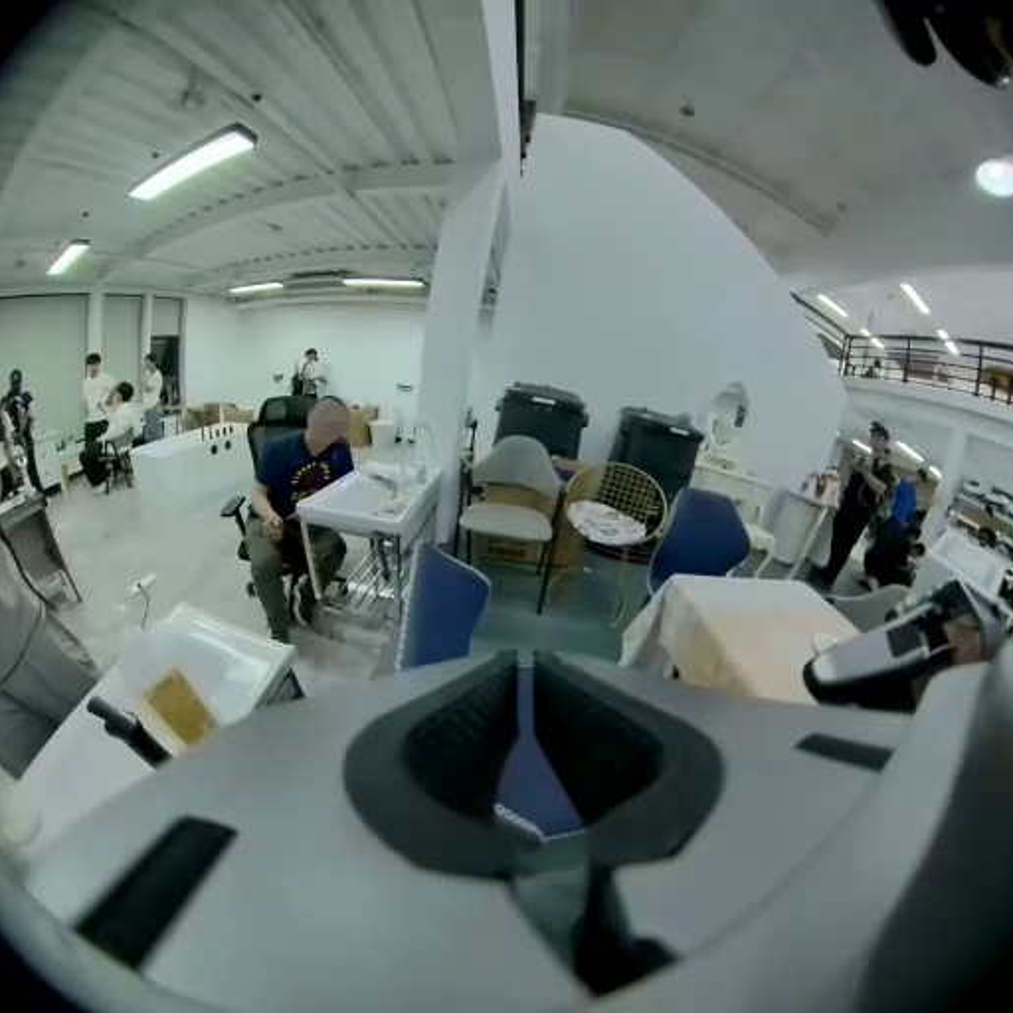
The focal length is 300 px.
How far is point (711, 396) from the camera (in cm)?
237.0
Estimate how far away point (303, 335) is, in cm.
397.6
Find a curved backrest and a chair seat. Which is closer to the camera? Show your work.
Curved backrest: at (705, 539), depth ≈ 104.8 cm
Chair seat: at (485, 519), depth ≈ 136.2 cm
Compare the depths: 104.8 < 136.2
Answer: curved backrest
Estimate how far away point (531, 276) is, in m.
2.04
